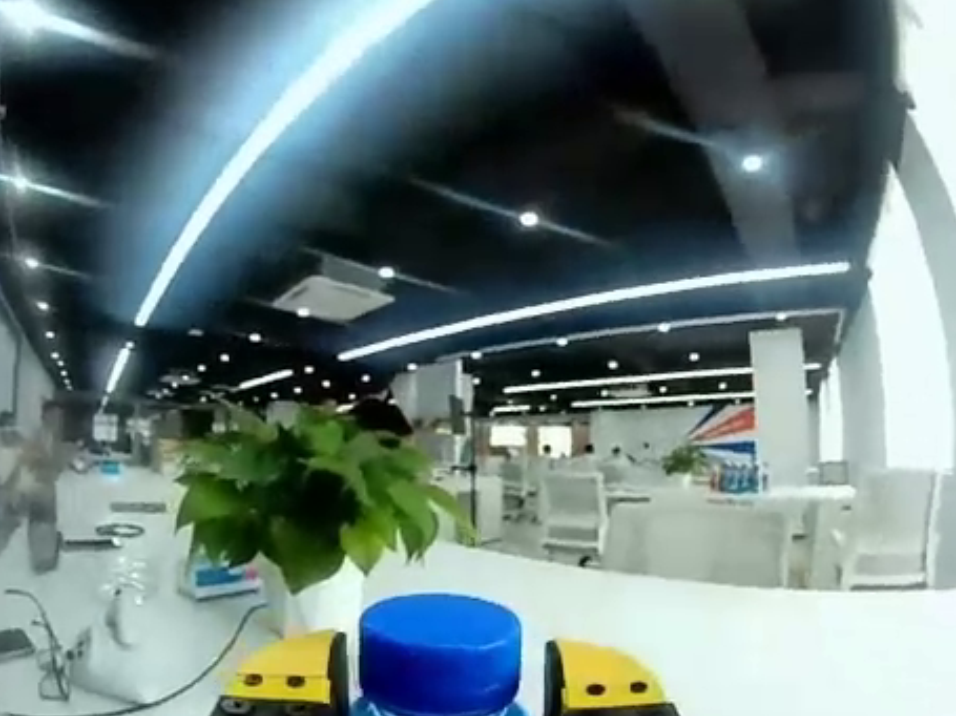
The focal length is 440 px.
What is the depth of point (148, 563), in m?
0.760
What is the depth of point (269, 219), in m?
2.979
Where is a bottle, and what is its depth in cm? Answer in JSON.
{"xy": [452, 704], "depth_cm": 7.7}
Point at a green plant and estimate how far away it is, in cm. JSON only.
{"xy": [312, 494], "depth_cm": 47.5}
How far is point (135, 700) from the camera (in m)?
0.295
